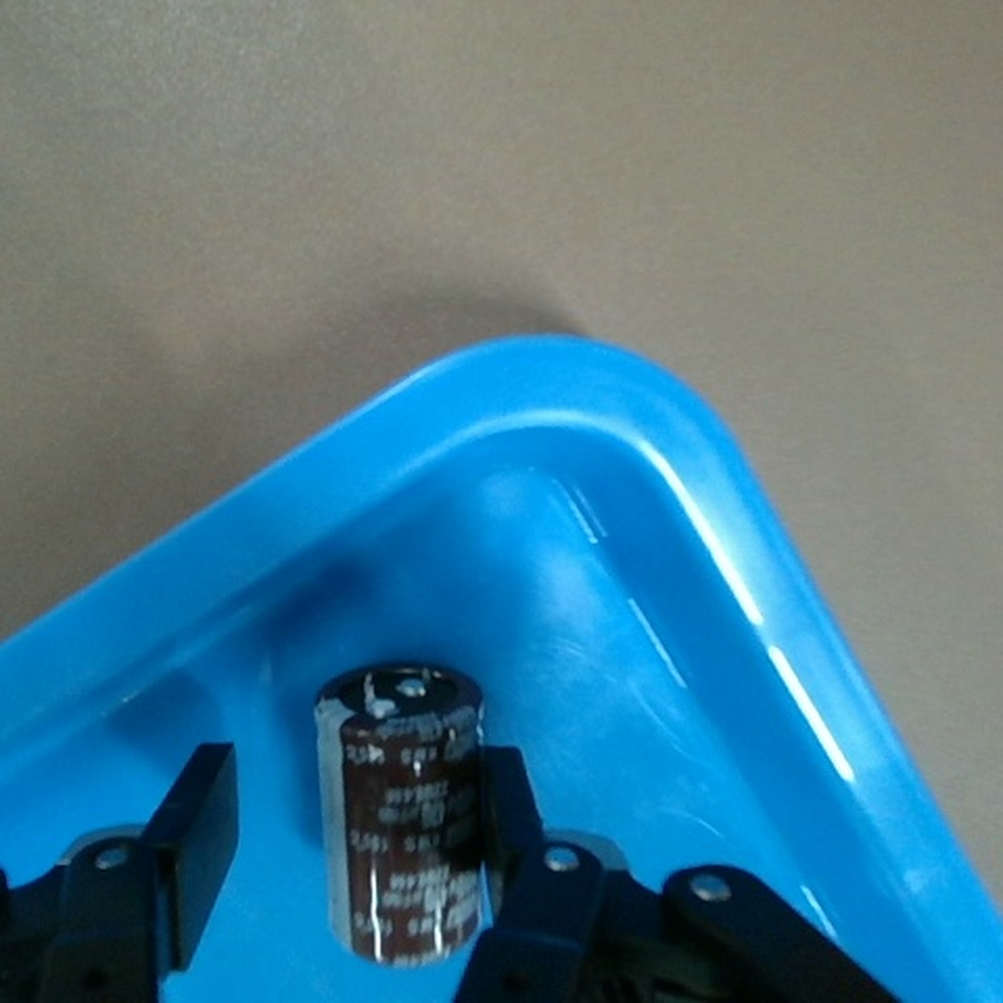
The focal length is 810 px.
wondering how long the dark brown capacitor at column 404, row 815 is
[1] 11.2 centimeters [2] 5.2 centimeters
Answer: [2]
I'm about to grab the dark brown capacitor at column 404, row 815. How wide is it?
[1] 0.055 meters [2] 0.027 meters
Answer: [2]
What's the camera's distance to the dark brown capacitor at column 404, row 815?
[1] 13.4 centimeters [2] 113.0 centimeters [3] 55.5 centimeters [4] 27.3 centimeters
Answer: [1]
